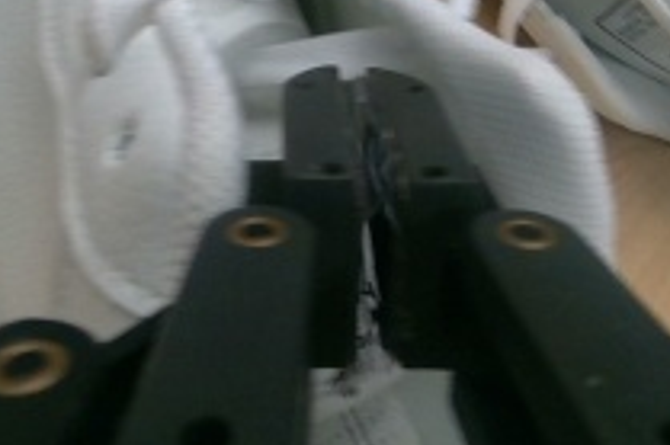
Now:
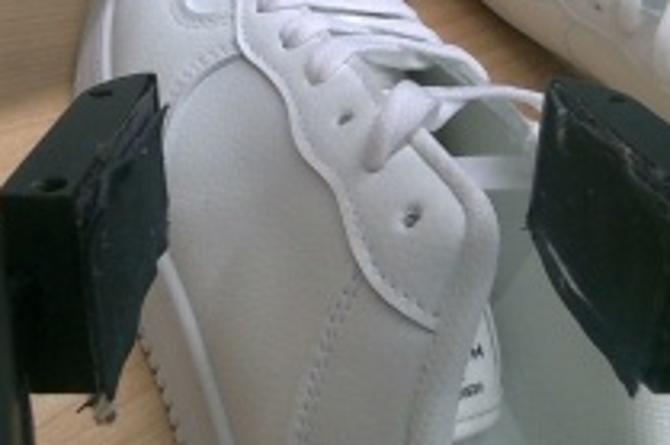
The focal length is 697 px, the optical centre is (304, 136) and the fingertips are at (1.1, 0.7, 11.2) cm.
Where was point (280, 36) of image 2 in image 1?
out of view
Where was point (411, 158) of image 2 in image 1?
[148, 48]
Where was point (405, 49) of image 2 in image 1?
out of view
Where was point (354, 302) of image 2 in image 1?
[73, 282]
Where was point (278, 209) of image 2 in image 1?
[31, 138]
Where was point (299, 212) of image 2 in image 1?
[43, 143]
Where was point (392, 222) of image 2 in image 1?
[103, 153]
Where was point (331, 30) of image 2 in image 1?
out of view
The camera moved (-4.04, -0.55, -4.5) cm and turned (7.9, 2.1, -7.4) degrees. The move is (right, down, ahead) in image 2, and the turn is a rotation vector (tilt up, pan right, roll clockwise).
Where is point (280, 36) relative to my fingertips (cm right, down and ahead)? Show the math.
In image 1: out of view, so can't triangulate
Estimated depth ≈ 16.8 cm
Right of the camera = (x - centre x) · depth / focal length = (280 - 304) · 16.8 / 697 = -0.6 cm
Down from the camera = (y - centre y) · depth / focal length = (36 - 136) · 16.8 / 697 = -2.4 cm
Offset = (right, down, depth) - fingertips = (-0.6, -2.4, 16.8) - (1.1, 0.7, 11.2) = (-1.7, -3.1, 5.6) cm
Between the fingers? no
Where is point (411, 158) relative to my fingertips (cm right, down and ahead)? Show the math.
In image 1: (148, 48)
Lens distortion: small
Without the rotation = (148, 48) rotated by (-7.9, -2.1, 7.4) degrees = (129, 123)
Parallax in x = 129 - 411 = -282 px
Pixels from centre = 129 - 304 = -175 px
Depth = (focal length · move right - pixels from centre · move ahead) / parallax = (697 · (-4.04) - (-175) · (-4.5)) / (-282) = (-2815.88 - 787.5) / (-282) = -3603.38 / (-282) = 12.8 cm
Right of the camera = (x - centre x) · depth / focal length = (411 - 304) · 12.8 / 697 = 2.0 cm
Down from the camera = (y - centre y) · depth / focal length = (158 - 136) · 12.8 / 697 = 0.4 cm
Offset = (right, down, depth) - fingertips = (2.0, 0.4, 12.8) - (1.1, 0.7, 11.2) = (0.9, -0.3, 1.6) cm
Between the fingers? no
